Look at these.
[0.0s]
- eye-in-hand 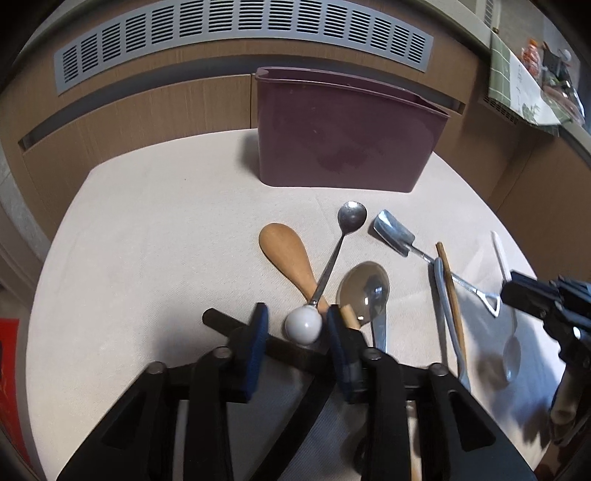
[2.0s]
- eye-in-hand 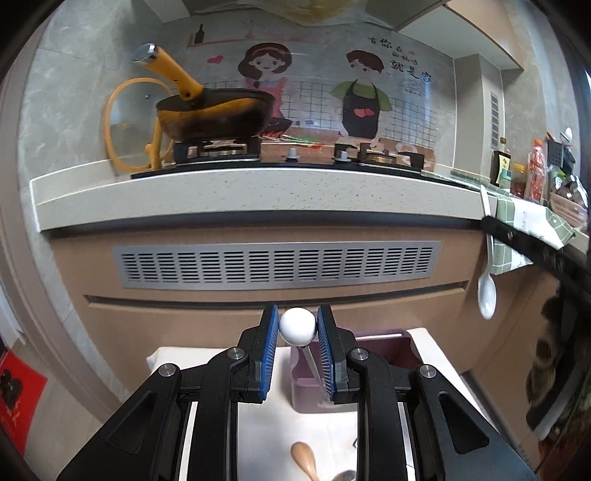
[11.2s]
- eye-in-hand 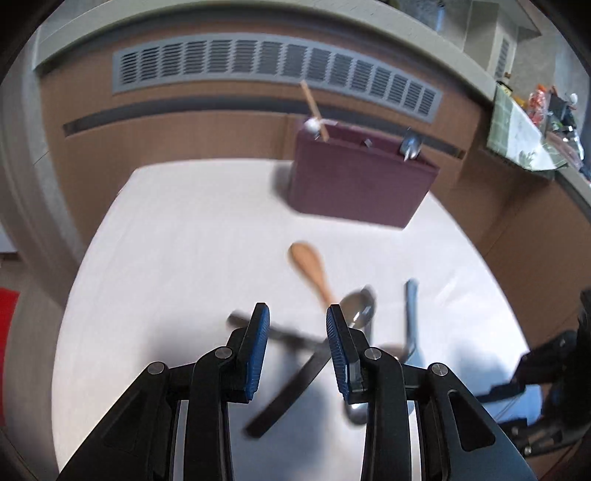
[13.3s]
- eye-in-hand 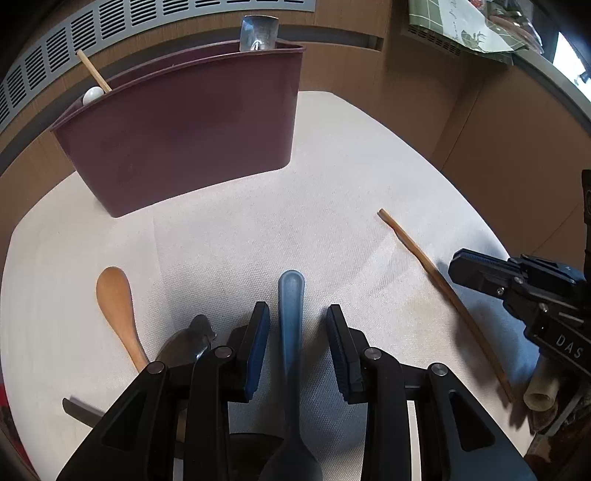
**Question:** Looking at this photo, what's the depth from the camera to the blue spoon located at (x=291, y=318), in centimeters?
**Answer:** 12.2 cm.

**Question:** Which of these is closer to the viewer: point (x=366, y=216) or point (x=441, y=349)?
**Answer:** Point (x=441, y=349).

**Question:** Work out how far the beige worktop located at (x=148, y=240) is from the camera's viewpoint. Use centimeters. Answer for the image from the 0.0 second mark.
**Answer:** 15.9 cm.

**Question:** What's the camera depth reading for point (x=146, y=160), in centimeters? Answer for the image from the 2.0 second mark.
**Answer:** 56.3 cm.

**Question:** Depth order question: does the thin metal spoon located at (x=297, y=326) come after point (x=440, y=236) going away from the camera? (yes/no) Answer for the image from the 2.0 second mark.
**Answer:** No.

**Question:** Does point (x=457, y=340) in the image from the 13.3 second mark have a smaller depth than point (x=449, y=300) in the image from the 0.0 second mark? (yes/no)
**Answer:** Yes.

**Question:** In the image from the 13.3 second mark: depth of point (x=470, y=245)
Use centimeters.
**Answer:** 16.3 cm.

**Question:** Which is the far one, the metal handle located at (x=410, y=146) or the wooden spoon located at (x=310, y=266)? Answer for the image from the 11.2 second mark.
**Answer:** The metal handle.

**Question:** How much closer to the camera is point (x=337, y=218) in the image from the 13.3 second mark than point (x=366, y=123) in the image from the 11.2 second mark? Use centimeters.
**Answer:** 18.8 cm.

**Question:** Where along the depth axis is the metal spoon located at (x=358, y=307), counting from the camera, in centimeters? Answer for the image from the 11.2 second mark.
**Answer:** 20.3 cm.

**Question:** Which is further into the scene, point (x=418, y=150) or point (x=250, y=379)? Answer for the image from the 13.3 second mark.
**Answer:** Point (x=418, y=150).

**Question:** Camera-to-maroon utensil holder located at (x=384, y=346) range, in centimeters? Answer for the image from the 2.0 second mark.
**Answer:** 31.6 cm.

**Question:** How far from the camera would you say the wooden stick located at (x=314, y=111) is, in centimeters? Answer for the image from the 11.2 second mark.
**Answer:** 25.3 cm.

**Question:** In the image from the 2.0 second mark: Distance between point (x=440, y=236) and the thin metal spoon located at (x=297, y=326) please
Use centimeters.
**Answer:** 38.0 cm.

